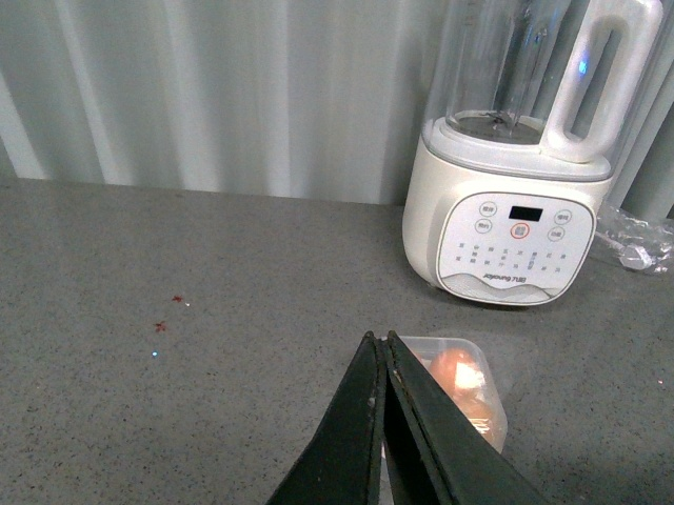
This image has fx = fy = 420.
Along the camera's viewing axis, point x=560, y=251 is 42 centimeters out.
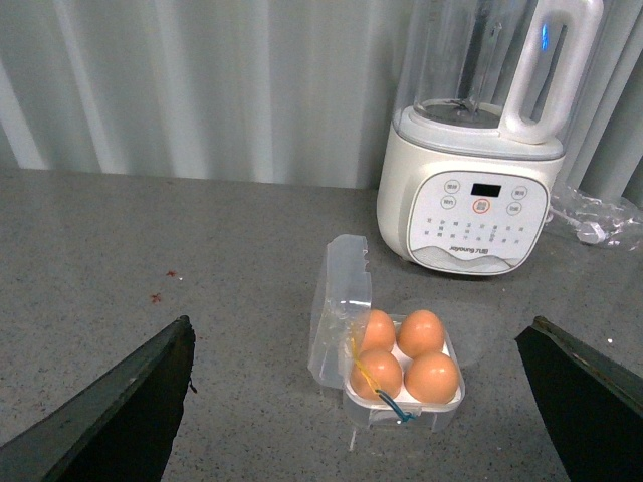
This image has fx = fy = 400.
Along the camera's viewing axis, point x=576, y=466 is 8 centimeters out.
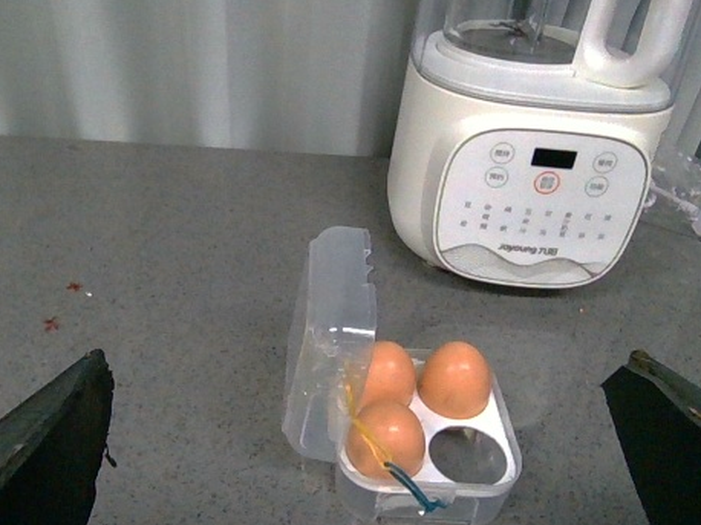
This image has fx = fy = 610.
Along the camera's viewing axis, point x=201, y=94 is 68 centimeters out.
